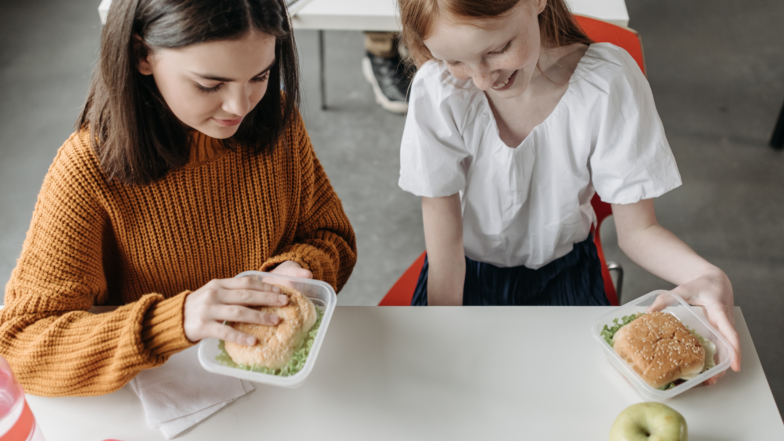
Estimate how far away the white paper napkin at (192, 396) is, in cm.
93.8
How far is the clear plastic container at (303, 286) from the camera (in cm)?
89.1
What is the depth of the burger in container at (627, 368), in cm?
91.5
